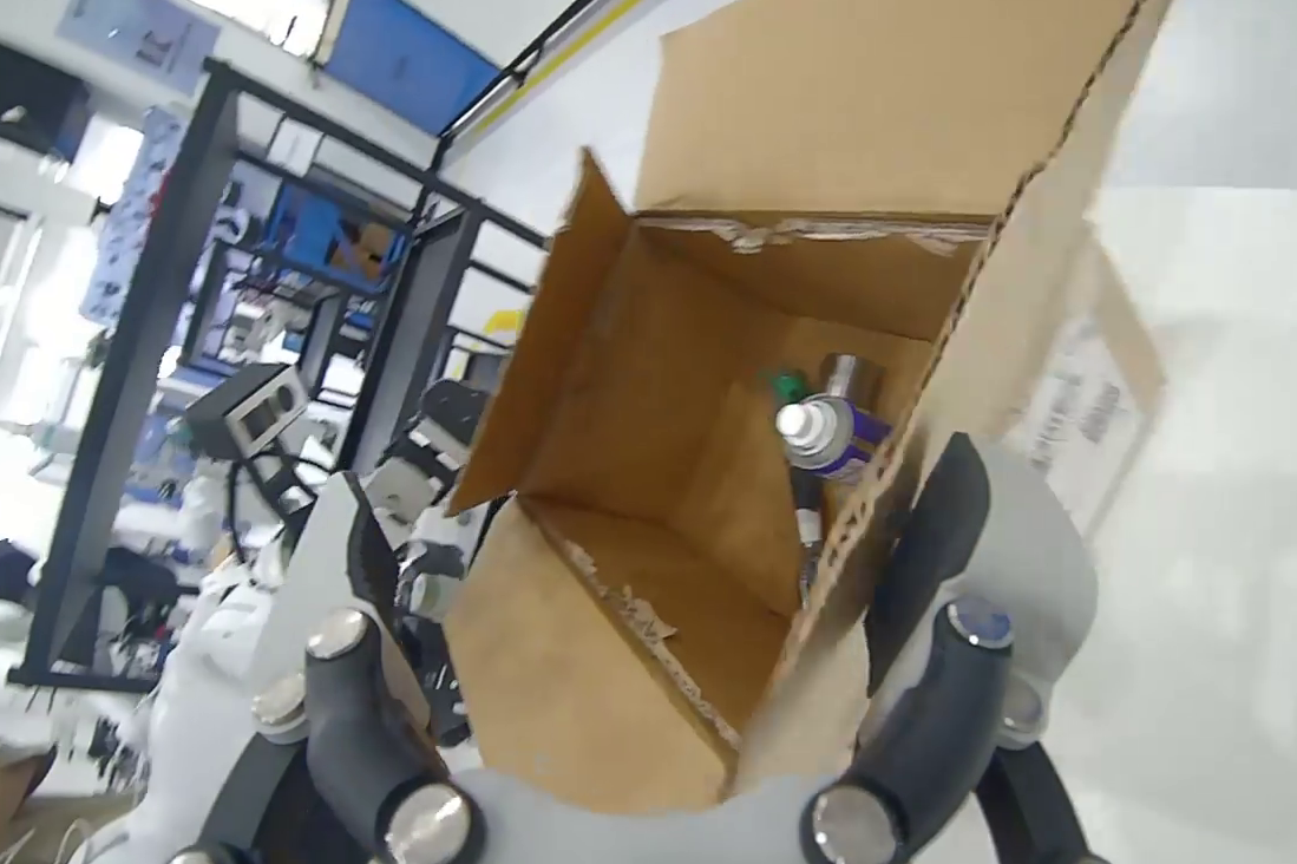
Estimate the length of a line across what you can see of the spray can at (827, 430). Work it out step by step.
Actual size ≈ 4.4 cm
Edges: (804, 469), (847, 400)
Size in the image = √((847 - 804)² + (469 - 400)²) = 81 px
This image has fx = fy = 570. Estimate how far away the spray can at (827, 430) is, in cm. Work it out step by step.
Distance = focal length · actual size / size in the image = 570 · 4.4 / 81 = 31.0 cm
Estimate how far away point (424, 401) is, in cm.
37.4
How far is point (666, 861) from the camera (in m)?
0.061
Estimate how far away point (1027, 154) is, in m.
0.197
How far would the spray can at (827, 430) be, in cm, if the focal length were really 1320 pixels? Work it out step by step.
Distance = focal length · actual size / size in the image = 1320 · 4.4 / 81 = 71.7 cm
